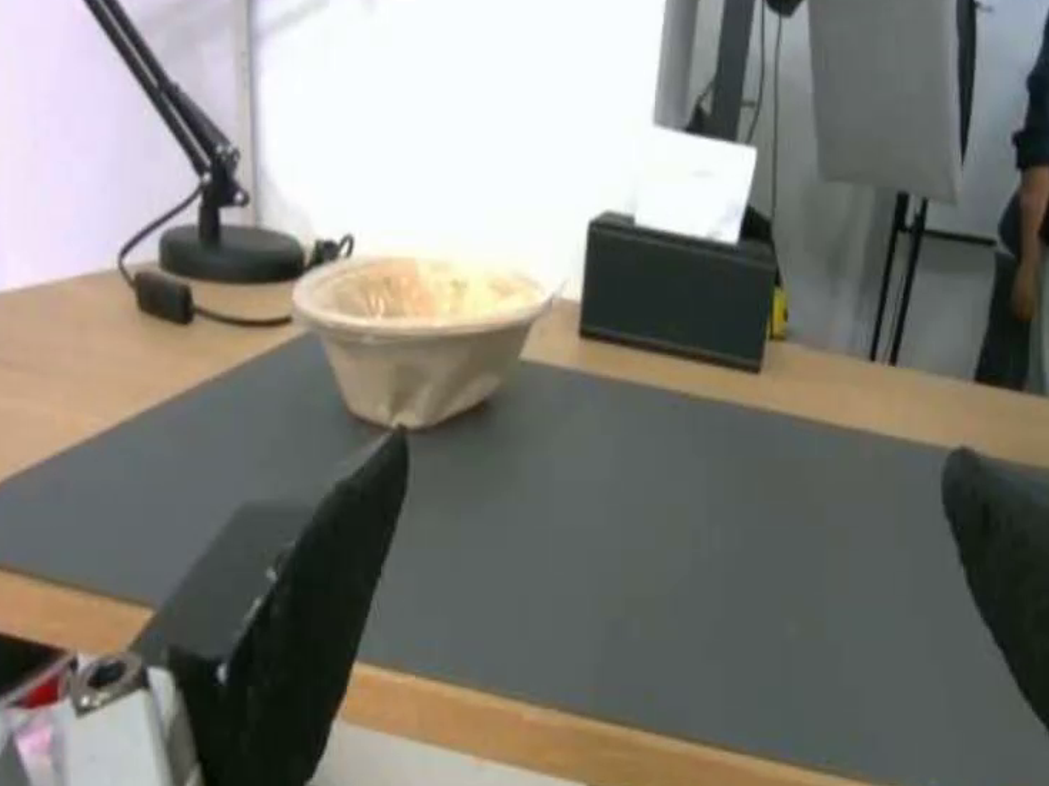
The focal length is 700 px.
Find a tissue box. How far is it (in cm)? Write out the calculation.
Pixel: (661, 293)
Opposite edges: (586, 273), (769, 309)
Apparent size = √((769 − 586)² + (309 − 273)²) = 187 px
Real size ≈ 19.2 cm
Distance from the camera = focal length × real size / apparent size = 700 × 19.2 / 187 = 71.9 cm
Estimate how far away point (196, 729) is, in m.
0.077
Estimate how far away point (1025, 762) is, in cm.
30.3
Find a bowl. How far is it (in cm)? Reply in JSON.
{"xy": [423, 335], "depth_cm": 42.7}
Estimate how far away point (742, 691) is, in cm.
31.9
